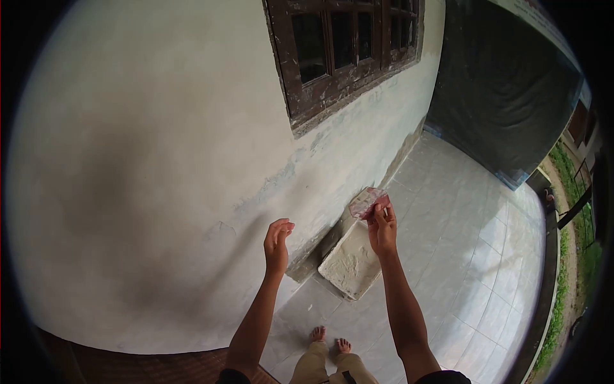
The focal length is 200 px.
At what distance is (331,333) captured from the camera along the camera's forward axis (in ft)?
3.73

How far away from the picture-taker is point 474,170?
1826 millimetres

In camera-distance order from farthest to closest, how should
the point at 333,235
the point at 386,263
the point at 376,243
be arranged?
1. the point at 333,235
2. the point at 376,243
3. the point at 386,263

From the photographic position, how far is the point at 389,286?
39.5cm

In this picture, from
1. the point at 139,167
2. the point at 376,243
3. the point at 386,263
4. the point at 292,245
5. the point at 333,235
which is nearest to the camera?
the point at 139,167

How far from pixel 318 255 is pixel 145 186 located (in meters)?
1.15

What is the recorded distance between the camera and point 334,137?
0.60 metres

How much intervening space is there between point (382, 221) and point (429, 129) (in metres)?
2.42

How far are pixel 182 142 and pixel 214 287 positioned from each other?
0.49 metres

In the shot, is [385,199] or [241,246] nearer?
[385,199]

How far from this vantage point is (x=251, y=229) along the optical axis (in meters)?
0.54

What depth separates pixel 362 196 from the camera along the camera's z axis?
0.43 m

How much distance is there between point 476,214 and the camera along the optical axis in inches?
60.12

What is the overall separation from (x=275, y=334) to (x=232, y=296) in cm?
82.1

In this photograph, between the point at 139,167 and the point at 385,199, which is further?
the point at 385,199

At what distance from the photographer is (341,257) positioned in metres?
1.03

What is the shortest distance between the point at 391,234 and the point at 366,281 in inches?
23.84

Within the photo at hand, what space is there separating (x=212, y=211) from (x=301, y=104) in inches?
13.16

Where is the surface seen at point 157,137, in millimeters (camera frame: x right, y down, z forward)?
(-255, -101, 253)

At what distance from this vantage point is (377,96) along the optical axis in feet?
2.20

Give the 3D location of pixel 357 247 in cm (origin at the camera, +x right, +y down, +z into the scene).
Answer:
(28.3, 28.2, 104.3)

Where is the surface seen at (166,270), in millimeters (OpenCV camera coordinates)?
(-353, 185, 375)
